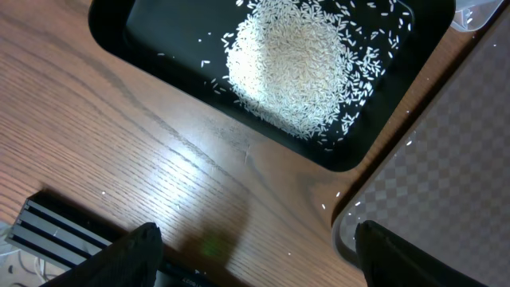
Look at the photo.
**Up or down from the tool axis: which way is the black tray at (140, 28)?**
Up.

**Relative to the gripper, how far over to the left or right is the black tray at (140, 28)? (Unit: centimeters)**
Left: 11.2 centimeters.

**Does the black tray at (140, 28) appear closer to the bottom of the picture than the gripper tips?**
No.

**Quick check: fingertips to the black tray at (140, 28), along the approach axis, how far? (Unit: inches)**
7.9 inches.

